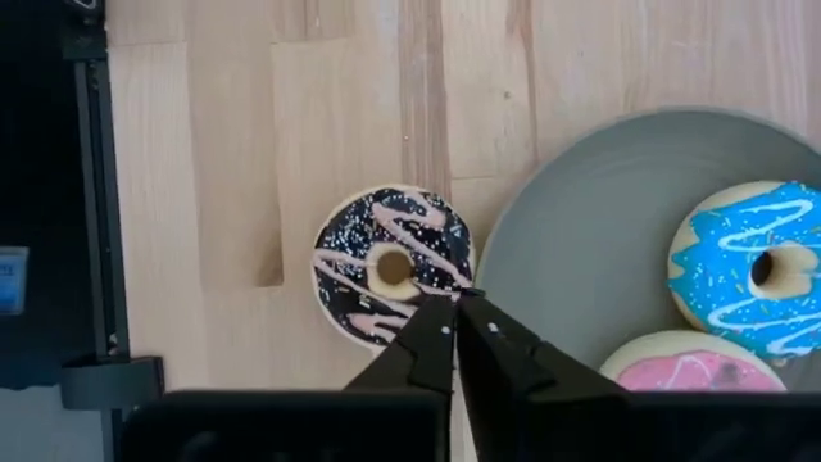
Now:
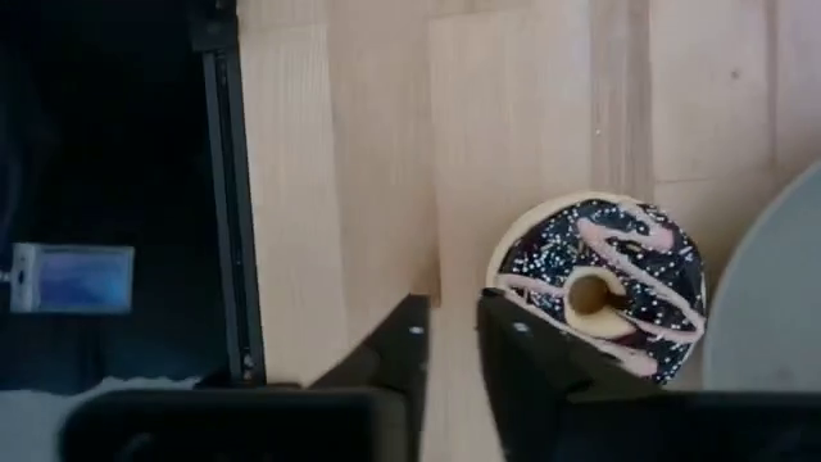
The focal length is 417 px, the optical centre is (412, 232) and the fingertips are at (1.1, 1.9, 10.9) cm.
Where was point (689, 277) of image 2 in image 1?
[457, 249]
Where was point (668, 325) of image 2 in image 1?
[443, 287]
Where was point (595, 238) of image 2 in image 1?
[385, 218]
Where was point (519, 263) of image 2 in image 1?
[328, 240]
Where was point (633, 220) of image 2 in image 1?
[414, 204]
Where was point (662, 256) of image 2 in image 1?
[436, 232]
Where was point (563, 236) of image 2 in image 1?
[361, 217]
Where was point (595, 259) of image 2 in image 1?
[387, 236]
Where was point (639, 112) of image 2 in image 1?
[437, 123]
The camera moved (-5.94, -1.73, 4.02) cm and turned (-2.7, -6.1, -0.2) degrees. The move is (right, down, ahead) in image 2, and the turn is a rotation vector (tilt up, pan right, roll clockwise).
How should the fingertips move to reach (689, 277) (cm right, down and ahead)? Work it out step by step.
Match in image 1: (457, 249)
Lens distortion: small
With the camera's turn undone = (457, 249) rotated by (2.7, 6.1, 0.2) degrees = (503, 230)
Parallax in x = 503 - 689 = -186 px
Pixels from centre = 503 - 412 = 91 px
Depth = (focal length × move right - pixels from centre × move ahead) / parallax = (417 × (-5.94) - 91 × 4.02) / (-186) = (-2476.98 - 365.82) / (-186) = -2842.8 / (-186) = 15.3 cm
Right of the camera = (x - centre x) × depth / focal length = (689 - 412) × 15.3 / 417 = 10.2 cm
Down from the camera = (y - centre y) × depth / focal length = (277 - 232) × 15.3 / 417 = 1.7 cm
From the fingertips = (right, down, depth) - fingertips = (10.2, 1.7, 15.3) - (1.1, 1.9, 10.9) = (9.1, -0.2, 4.4) cm
Between the fingers? no
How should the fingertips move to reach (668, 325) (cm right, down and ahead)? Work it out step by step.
Match in image 1: (443, 287)
Lens distortion: small
With the camera's turn undone = (443, 287) rotated by (2.7, 6.1, 0.2) degrees = (488, 268)
Parallax in x = 488 - 668 = -180 px
Pixels from centre = 488 - 412 = 76 px
Depth = (focal length × move right - pixels from centre × move ahead) / parallax = (417 × (-5.94) - 76 × 4.02) / (-180) = (-2476.98 - 305.52) / (-180) = -2782.5 / (-180) = 15.5 cm
Right of the camera ≈ 9.7 cm
Down from the camera ≈ 3.5 cm
From the fingertips = (right, down, depth) - fingertips = (9.7, 3.5, 15.5) - (1.1, 1.9, 10.9) = (8.6, 1.6, 4.6) cm
Between the fingers? no
